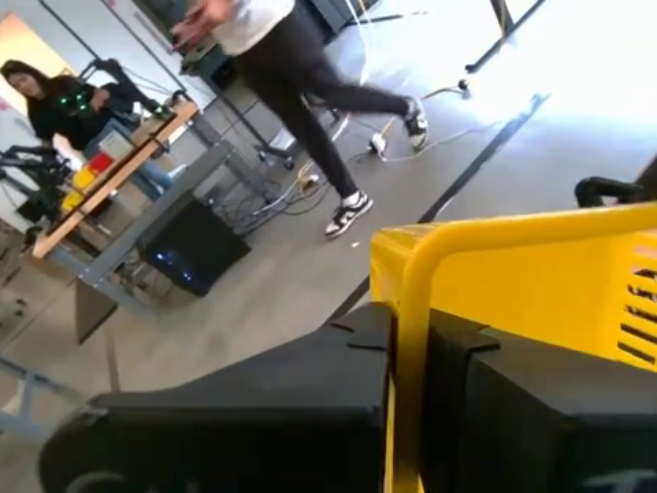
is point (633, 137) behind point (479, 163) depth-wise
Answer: No
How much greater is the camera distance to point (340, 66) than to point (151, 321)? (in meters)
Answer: 1.25 m
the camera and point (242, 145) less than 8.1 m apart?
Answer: Yes
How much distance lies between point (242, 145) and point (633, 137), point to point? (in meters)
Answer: 3.07 m
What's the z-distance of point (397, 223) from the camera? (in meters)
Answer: 2.32 m
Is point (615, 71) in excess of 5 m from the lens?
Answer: No
